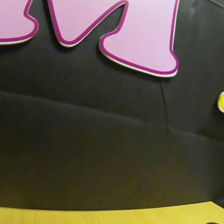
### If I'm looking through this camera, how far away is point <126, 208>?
35.8 cm

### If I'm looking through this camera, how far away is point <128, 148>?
33.8 cm

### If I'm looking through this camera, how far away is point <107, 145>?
32.6 cm

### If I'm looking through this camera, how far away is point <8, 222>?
24.2 cm

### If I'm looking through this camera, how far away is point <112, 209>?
34.9 cm

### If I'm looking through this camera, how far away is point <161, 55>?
32.5 cm

